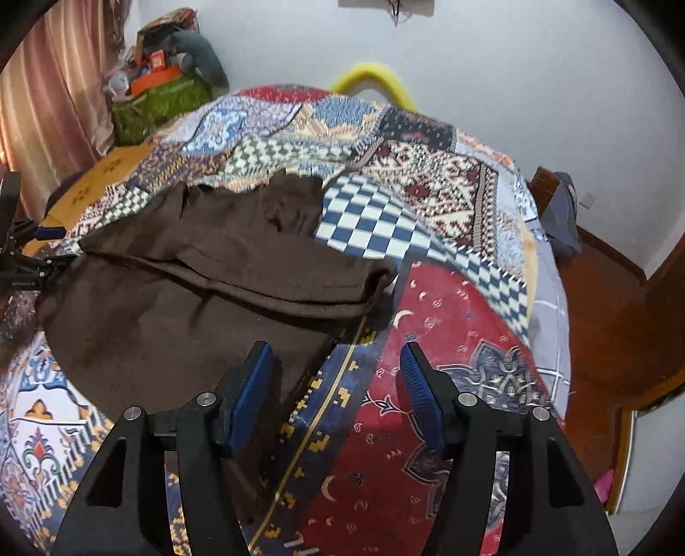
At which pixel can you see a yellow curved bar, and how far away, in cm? column 373, row 77, 93.6cm
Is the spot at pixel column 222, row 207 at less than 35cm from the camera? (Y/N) Y.
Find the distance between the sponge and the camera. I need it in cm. I don't see a sponge.
